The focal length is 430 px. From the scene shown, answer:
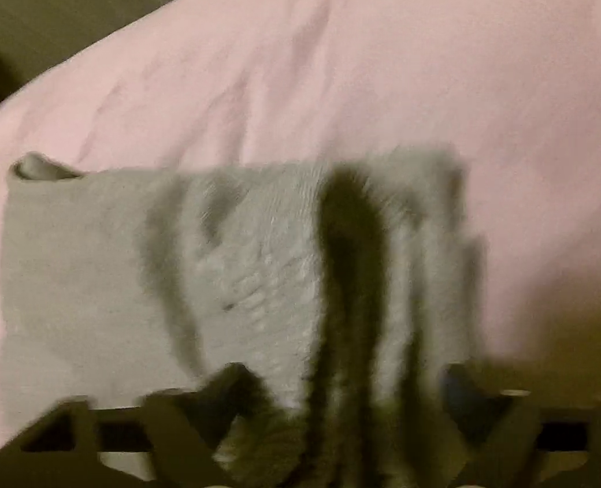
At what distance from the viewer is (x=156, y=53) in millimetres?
394

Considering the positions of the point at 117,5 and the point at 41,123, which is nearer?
the point at 41,123

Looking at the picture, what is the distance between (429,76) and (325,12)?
0.120 meters

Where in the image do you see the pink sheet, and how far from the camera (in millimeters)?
[511,70], 215 millimeters

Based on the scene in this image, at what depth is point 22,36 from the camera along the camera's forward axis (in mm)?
1256

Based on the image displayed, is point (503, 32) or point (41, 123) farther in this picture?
point (41, 123)

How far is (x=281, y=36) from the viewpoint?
0.314 m

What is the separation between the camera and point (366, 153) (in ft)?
0.762

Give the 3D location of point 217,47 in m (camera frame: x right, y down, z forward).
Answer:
(-0.076, -0.174, 0.347)

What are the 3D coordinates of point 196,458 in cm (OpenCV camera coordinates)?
(-1.9, 3.6, 6.6)

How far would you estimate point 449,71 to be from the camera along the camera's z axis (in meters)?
0.234

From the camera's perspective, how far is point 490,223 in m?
0.185

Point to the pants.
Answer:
(107,272)

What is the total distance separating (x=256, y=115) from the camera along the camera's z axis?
0.284 m

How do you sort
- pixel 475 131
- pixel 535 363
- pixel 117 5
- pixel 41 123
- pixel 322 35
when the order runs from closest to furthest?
1. pixel 535 363
2. pixel 475 131
3. pixel 322 35
4. pixel 41 123
5. pixel 117 5

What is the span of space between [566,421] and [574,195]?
0.141 m

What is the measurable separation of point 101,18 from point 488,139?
148.1 centimetres

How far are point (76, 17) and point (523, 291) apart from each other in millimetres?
1599

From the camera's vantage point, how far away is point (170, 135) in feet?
1.028
